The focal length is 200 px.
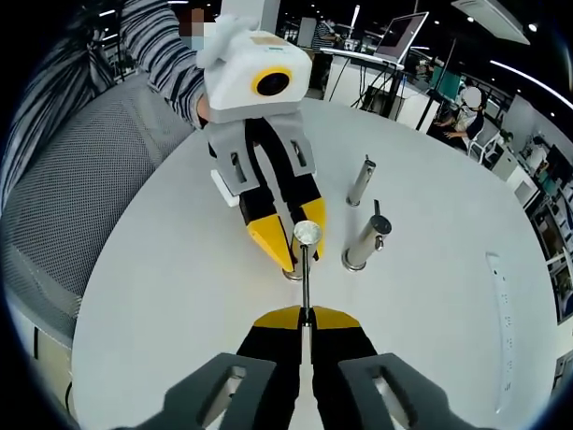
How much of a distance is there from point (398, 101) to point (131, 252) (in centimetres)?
223.1

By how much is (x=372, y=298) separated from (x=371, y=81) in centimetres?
199.1

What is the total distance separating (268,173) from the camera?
26.1cm

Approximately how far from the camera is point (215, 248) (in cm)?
18.4

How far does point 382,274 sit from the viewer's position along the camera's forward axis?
0.181 metres

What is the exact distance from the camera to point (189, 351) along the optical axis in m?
0.120

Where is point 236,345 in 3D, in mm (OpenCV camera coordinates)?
(-42, 104, 130)

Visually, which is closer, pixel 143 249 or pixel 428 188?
pixel 143 249

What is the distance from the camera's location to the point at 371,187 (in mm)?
265

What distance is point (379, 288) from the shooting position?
0.171 meters

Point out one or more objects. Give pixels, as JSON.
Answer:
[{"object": "thin cotter pin", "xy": [304, 277]}]

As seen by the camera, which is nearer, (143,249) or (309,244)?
(309,244)

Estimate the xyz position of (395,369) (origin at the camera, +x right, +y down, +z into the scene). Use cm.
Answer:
(3.4, 4.9, 4.1)

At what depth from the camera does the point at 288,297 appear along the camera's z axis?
0.161 metres

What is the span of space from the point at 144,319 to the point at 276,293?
0.428ft

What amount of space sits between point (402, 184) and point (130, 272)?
0.392 metres

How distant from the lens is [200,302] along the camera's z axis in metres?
0.149

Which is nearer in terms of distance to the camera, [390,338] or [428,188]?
[390,338]
